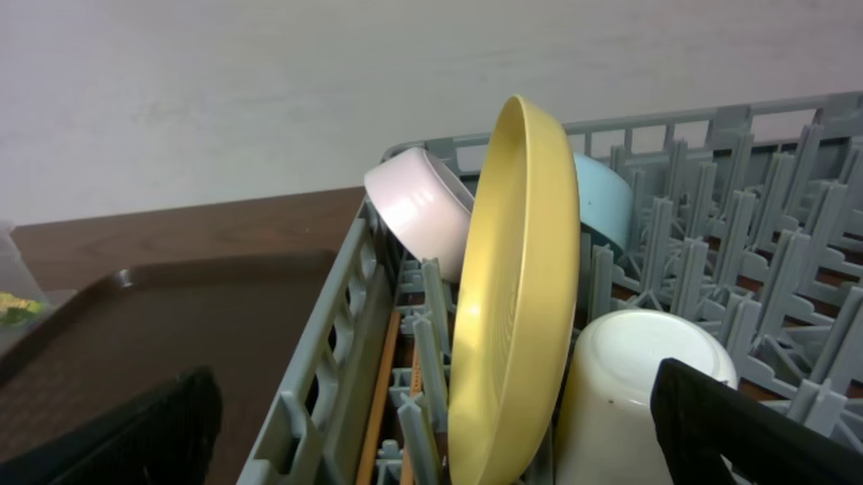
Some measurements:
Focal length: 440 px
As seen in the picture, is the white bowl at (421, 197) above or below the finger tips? In the picture, the white bowl at (421, 197) is above the finger tips.
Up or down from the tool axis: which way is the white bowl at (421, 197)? For pointing at the white bowl at (421, 197), the required vertical shift in the tool frame is down.
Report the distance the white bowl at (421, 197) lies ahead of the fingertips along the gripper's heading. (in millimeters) The forward distance from the fingertips along the gripper's pointing direction to the white bowl at (421, 197) is 225 mm.
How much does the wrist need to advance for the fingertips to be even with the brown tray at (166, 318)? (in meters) Counting only the direction the gripper points, the brown tray at (166, 318) is ahead of the jaw tips by 0.276 m.
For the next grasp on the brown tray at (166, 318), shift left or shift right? Aligning the TCP with the brown tray at (166, 318) requires a shift to the left.
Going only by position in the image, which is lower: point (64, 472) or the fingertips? Point (64, 472) is lower in the image.
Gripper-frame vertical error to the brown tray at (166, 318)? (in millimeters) The TCP, moving up or down in the tool frame to center on the brown tray at (166, 318), needs to go 171 mm down.
